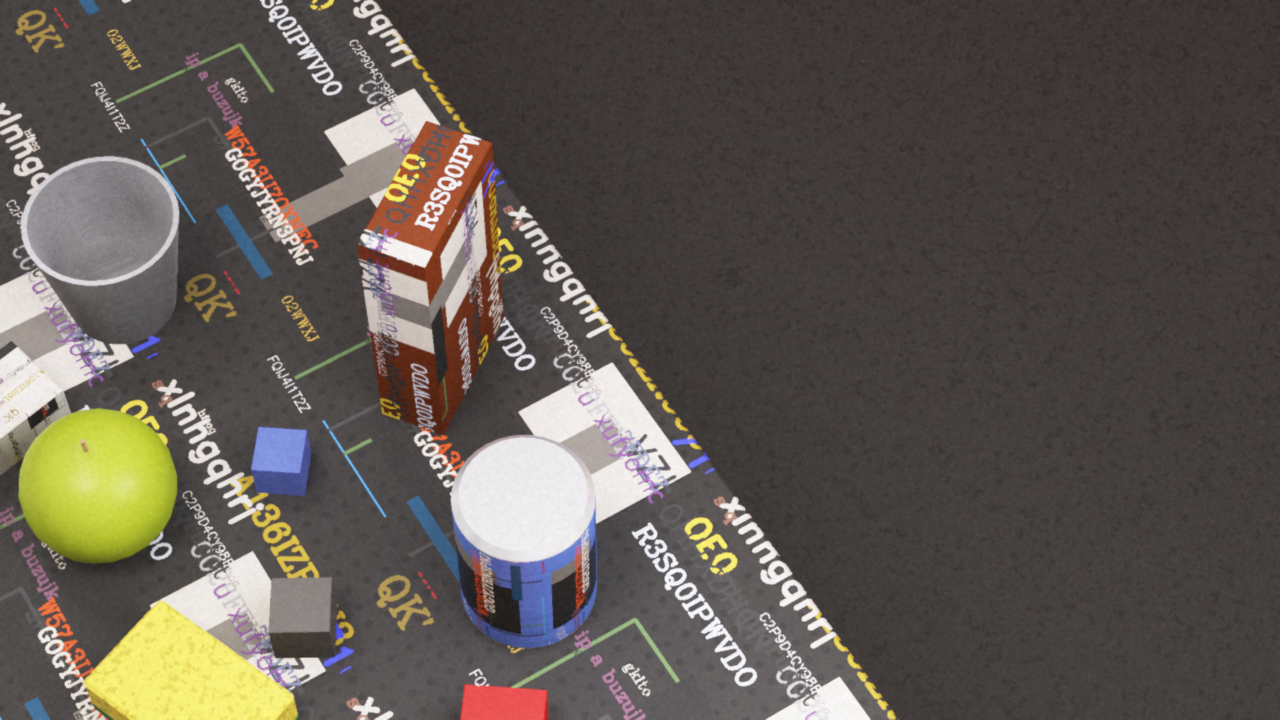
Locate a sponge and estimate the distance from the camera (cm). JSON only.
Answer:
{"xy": [182, 676], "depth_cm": 135.8}

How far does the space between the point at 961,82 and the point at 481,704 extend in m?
1.43

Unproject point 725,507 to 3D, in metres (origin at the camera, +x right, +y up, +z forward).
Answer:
(0.048, -0.082, 1.449)

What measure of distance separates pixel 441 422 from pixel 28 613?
0.814ft

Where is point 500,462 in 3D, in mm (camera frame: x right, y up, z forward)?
(-72, -53, 1337)

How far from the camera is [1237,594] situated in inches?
92.16

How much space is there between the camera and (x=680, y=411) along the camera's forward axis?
2436 millimetres

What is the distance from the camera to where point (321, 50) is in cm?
161.6

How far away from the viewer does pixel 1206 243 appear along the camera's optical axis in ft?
8.34

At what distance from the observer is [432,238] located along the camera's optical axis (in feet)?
4.37

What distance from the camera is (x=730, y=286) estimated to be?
2.51m

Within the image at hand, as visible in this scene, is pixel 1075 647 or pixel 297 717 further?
pixel 1075 647

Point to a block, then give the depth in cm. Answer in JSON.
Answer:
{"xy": [281, 461], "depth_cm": 143.2}

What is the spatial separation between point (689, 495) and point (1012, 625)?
36.84 inches

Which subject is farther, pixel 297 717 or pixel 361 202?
pixel 361 202

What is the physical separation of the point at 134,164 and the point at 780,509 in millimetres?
1034

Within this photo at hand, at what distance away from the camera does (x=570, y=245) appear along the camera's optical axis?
2.53 meters

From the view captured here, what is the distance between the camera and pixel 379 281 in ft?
4.45
